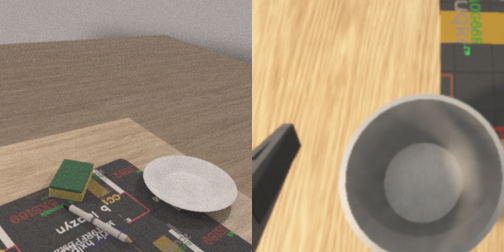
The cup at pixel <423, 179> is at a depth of 27 centimeters.
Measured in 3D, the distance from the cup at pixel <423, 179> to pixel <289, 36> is 15 centimeters.
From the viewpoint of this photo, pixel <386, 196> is 27 centimeters away.
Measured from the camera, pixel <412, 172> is 27 centimeters away.
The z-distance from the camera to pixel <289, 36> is 31 centimeters.
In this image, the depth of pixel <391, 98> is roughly 29 centimeters.
